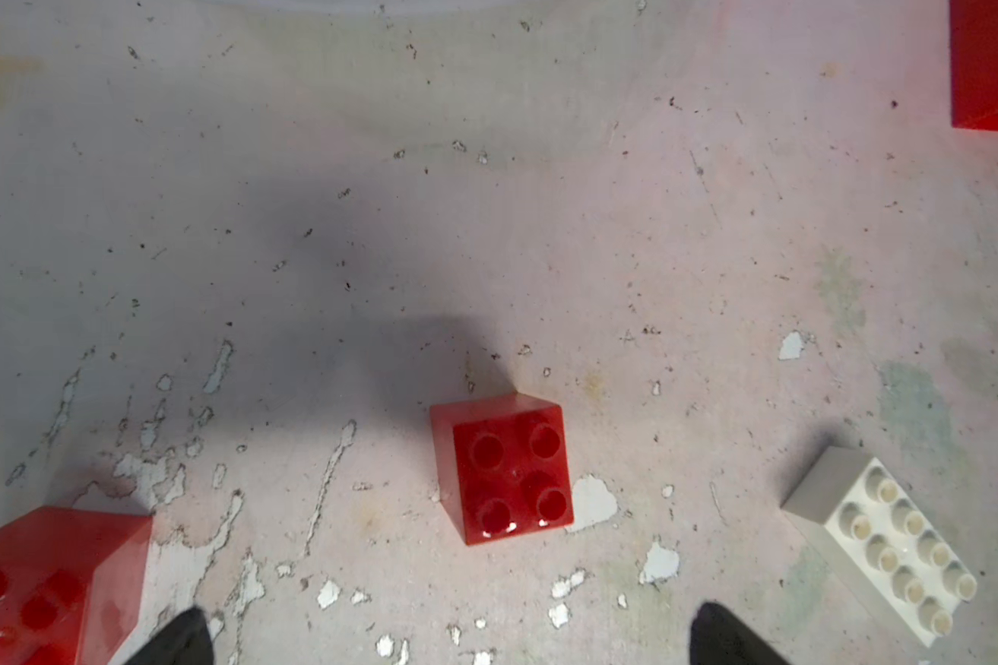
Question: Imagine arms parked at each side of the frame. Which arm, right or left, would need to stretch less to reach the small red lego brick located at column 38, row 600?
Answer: left

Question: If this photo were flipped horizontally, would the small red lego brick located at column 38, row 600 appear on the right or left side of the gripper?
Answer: right

